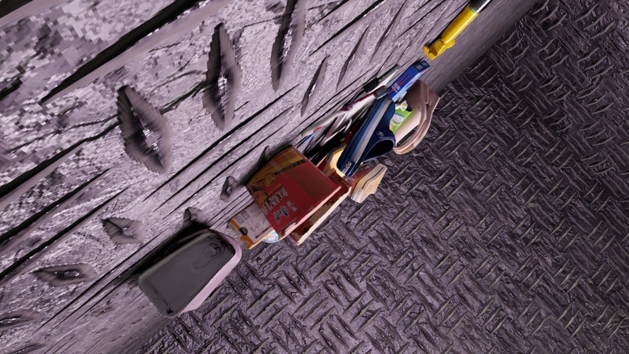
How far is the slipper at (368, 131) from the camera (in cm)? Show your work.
Edges: (395, 103), (346, 176)
True size parallel to the image plane: about 18.8 cm
Size in pixels = sqrt((395 - 346)^2 + (176 - 103)^2) = 88 px
Focal length: about 500 px
Depth = focal length * true size / size in pixels = 500 * 18.8 / 88 = 106.8 cm
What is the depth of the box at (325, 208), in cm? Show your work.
Edges: (342, 177), (298, 244)
True size parallel to the image plane: about 17.3 cm
Size in pixels = sqrt((342 - 298)^2 + (244 - 177)^2) = 80 px
Depth = focal length * true size / size in pixels = 500 * 17.3 / 80 = 108.1 cm
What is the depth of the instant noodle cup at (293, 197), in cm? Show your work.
Edges: (273, 229), (329, 178)
True size parallel to the image plane: about 12.9 cm
Size in pixels = sqrt((329 - 273)^2 + (229 - 178)^2) = 76 px
Depth = focal length * true size / size in pixels = 500 * 12.9 / 76 = 84.9 cm
